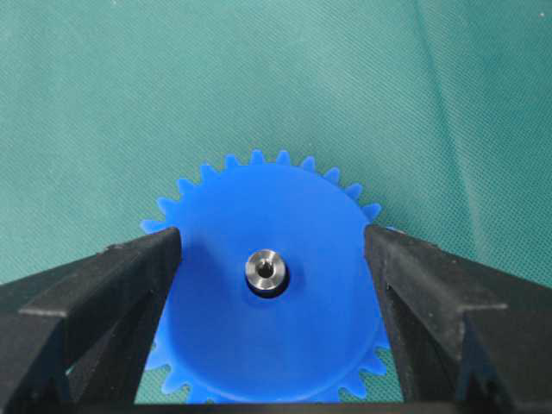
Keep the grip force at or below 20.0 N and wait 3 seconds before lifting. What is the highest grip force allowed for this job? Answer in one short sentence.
The highest grip force allowed is 20.0 N.
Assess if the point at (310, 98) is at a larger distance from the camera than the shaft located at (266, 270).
yep
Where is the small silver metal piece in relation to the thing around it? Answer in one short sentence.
The small silver metal piece is in the centre of the blue gear.
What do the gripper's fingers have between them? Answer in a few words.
A blue toothed gear
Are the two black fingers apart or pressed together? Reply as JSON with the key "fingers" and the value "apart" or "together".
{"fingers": "apart"}
